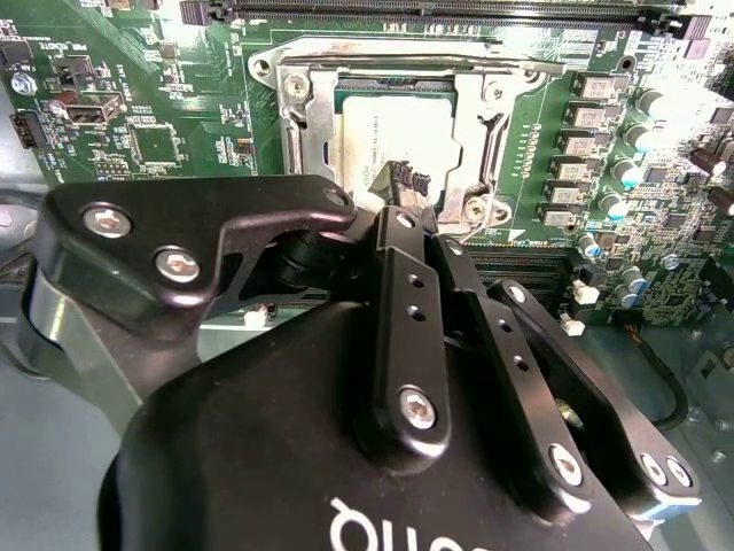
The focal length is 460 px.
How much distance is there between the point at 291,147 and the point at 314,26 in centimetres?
4.2

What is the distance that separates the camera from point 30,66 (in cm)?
16.1

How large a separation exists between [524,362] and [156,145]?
0.159 meters

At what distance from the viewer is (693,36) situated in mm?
134

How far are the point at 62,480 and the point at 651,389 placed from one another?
244 millimetres

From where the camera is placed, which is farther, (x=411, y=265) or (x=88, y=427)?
(x=88, y=427)

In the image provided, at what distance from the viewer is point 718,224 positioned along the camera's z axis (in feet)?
0.641

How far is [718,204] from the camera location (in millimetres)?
183

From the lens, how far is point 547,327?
12.0cm

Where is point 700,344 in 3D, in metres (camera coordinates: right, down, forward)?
(0.169, 0.036, 0.226)

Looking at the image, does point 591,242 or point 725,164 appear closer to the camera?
point 725,164

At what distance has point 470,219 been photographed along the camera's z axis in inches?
7.45

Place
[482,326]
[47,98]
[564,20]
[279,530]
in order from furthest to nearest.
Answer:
[47,98]
[564,20]
[482,326]
[279,530]

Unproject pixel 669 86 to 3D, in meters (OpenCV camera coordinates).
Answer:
(0.109, -0.067, 0.161)

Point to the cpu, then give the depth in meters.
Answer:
[396,127], 0.165 meters

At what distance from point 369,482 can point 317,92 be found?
0.437 feet

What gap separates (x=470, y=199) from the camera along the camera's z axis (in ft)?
0.602

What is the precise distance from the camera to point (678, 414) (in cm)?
18.7
